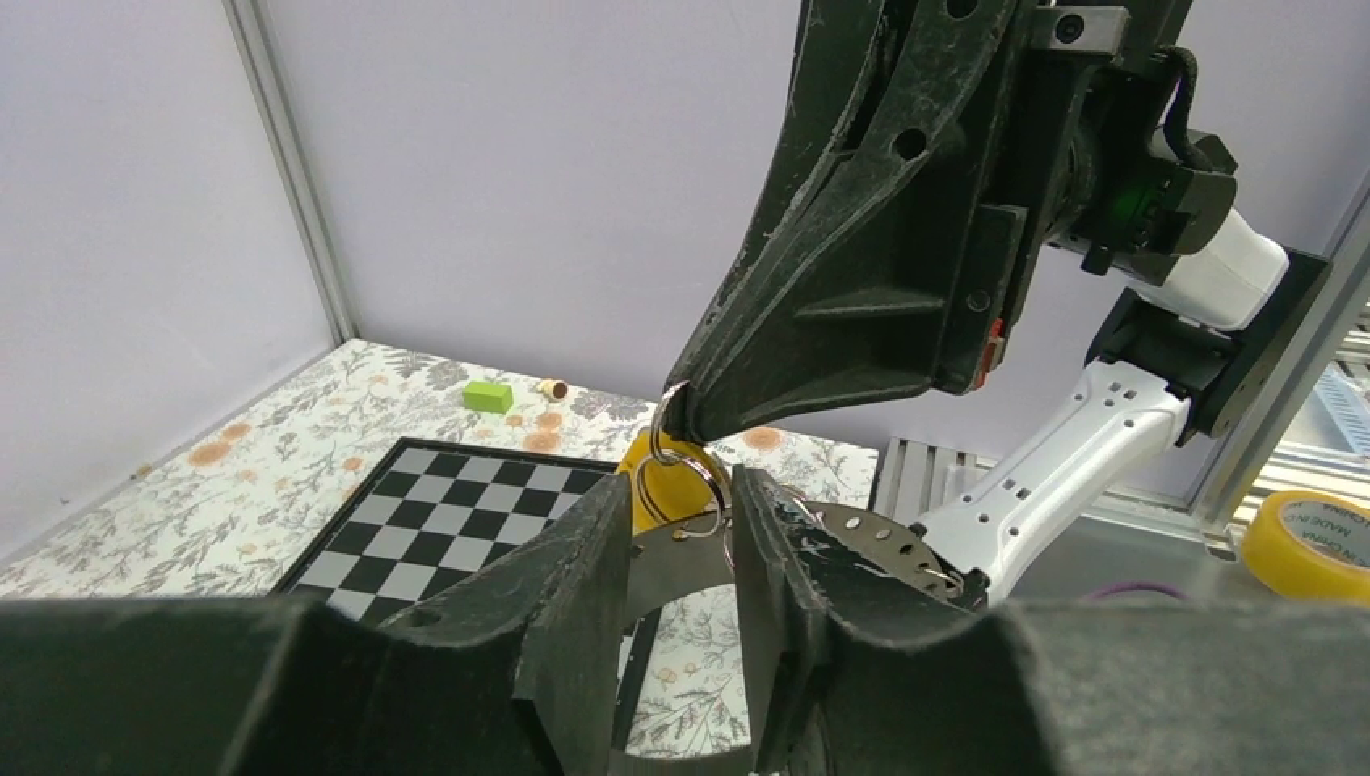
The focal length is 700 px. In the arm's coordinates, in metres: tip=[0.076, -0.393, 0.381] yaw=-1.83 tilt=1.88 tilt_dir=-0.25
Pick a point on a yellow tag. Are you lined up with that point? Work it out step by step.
Yellow tag: pixel (677, 489)
Spot straight below the gripper: (678, 505)
Error right in the image ~ 0.000 m
Error up in the image ~ 0.003 m
Image right, in the arm's axes = (cos(yaw), sin(yaw)) = (cos(-1.83), sin(-1.83)) = (-0.256, -0.967)
Image up, in the arm's axes = (-sin(yaw), cos(yaw)) = (0.967, -0.256)
Move = error right * image right + error up * image up = 0.000 * (-0.256, -0.967) + 0.003 * (0.967, -0.256) = (0.003, -0.001) m
Goal = tip + move = (0.076, -0.393) + (0.003, -0.001) = (0.079, -0.394) m
Length of the move = sqrt(0.003**2 + (-0.001)**2) = 0.003 m
Lined up (within 0.02 m)? 0.003 < 0.02, so yes
